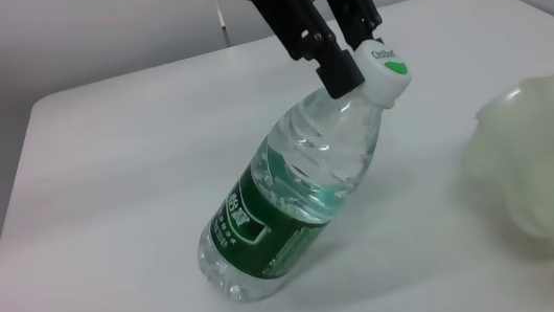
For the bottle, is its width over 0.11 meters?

Nope.

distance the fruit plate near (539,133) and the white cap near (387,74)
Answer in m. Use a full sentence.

A string stretched from the fruit plate near (539,133) to the white cap near (387,74) would measure 0.189 meters.

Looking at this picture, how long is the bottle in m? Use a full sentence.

From one end to the other, the bottle is roughly 0.178 meters.

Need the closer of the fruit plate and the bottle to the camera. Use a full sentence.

Of the fruit plate and the bottle, the shallower in depth is the bottle.

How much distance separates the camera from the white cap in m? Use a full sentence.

From where the picture was taken, the white cap is about 0.325 meters away.

